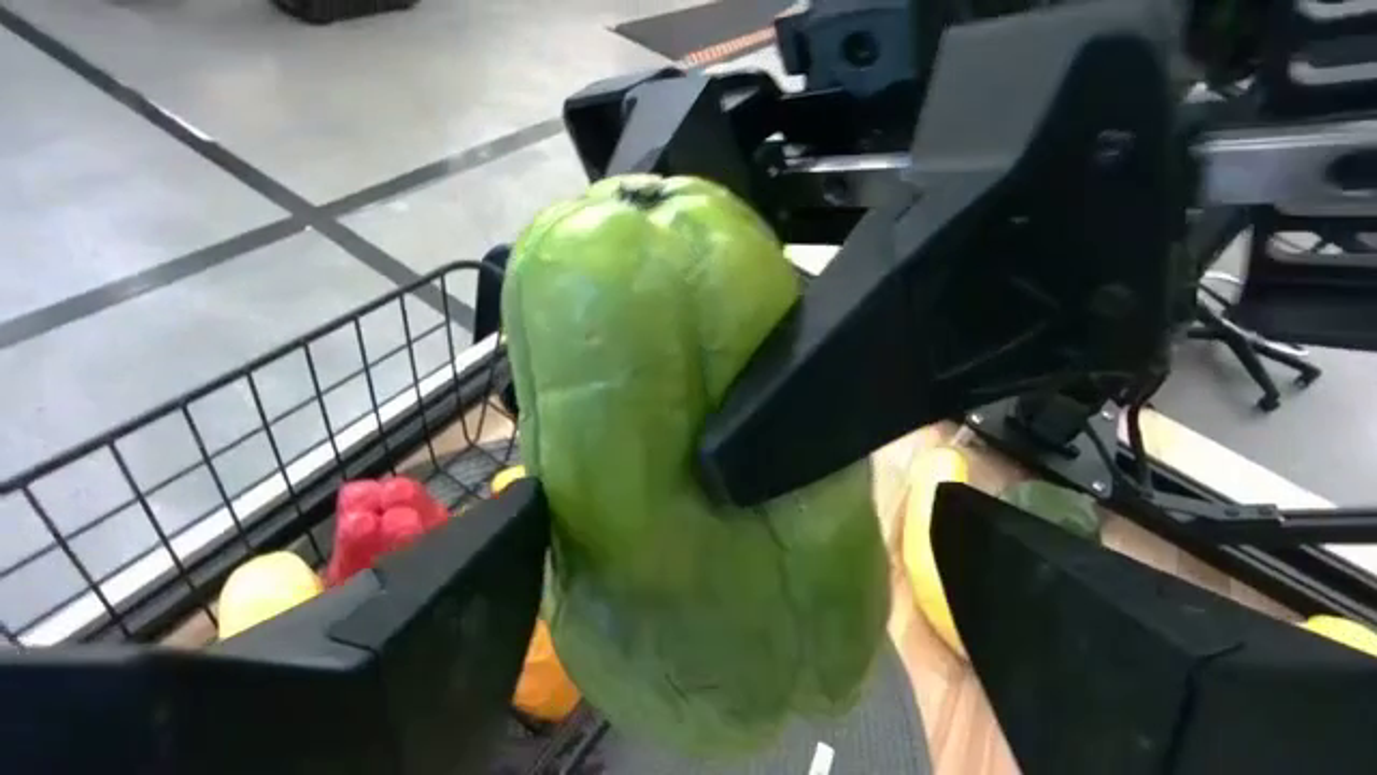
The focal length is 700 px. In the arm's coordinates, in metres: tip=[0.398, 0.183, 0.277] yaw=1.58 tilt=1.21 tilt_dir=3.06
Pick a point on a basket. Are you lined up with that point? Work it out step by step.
Basket: pixel (360, 433)
Spot straight below the gripper: (757, 515)
Offset right in the image ≈ -0.165 m
Offset up in the image ≈ 0.244 m
Image right, in the arm's axes = (cos(yaw), sin(yaw)) = (cos(1.58), sin(1.58)) = (-0.009, 1.000)
Image up, in the arm's axes = (-sin(yaw), cos(yaw)) = (-1.000, -0.009)
Move = offset right × image right + offset up × image up = -0.165 × (-0.009, 1.000) + 0.244 × (-1.000, -0.009) = (-0.243, -0.167) m
Goal = tip + move = (0.398, 0.183) + (-0.243, -0.167) = (0.155, 0.016) m
Distance to move = √((-0.243)² + (-0.167)²) = 0.295 m
Lined up (within 0.02 m)? 0.295 ≥ 0.02, so no
